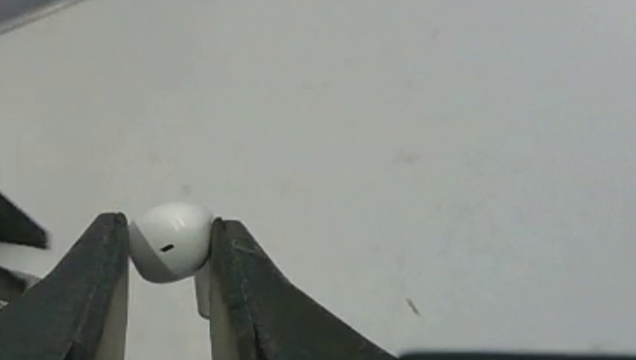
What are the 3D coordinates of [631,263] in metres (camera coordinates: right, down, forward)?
(0.227, 0.060, 0.612)

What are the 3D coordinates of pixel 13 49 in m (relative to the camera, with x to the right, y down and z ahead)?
(-0.279, -0.119, 0.657)

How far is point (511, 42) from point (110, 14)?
363mm

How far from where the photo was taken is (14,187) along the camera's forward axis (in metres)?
0.59

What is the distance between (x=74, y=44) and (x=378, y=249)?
0.33 meters

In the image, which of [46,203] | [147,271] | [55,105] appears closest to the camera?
[147,271]

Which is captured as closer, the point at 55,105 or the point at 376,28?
the point at 55,105

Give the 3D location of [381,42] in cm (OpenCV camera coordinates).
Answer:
(5.4, -12.3, 69.4)

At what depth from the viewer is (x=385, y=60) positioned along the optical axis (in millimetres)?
684

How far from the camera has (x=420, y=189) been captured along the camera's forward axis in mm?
626

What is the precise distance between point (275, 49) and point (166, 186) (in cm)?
16.5

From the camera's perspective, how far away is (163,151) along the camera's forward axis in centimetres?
62.1

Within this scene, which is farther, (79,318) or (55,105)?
(55,105)

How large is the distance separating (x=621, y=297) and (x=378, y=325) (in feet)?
0.58

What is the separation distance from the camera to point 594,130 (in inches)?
26.27

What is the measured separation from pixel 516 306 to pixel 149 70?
0.35 meters

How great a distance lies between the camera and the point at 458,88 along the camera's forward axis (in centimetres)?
67.6

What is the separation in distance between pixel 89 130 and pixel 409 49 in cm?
29.0

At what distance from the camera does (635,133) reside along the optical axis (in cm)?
66.8

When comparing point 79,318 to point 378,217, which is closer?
point 79,318

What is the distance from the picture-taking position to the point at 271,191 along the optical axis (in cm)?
61.2

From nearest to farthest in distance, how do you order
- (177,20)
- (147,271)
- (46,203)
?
(147,271) → (46,203) → (177,20)

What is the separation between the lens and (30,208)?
0.58 m
